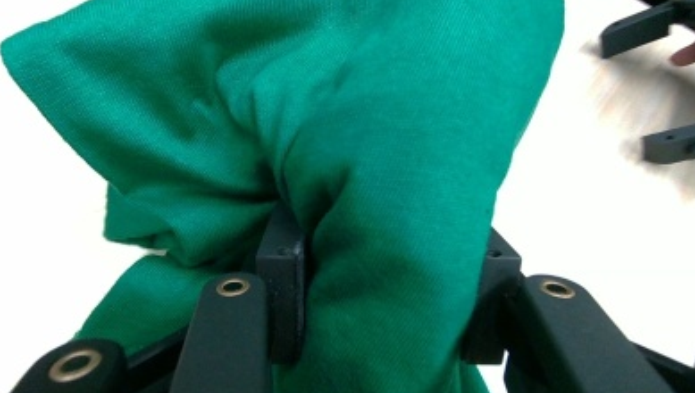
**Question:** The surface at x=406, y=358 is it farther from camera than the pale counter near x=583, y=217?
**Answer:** nope

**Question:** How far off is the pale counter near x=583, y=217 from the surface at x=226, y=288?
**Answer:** 0.205 metres

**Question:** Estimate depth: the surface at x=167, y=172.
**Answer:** 0.090 metres

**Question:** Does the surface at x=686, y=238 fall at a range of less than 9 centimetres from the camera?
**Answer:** nope

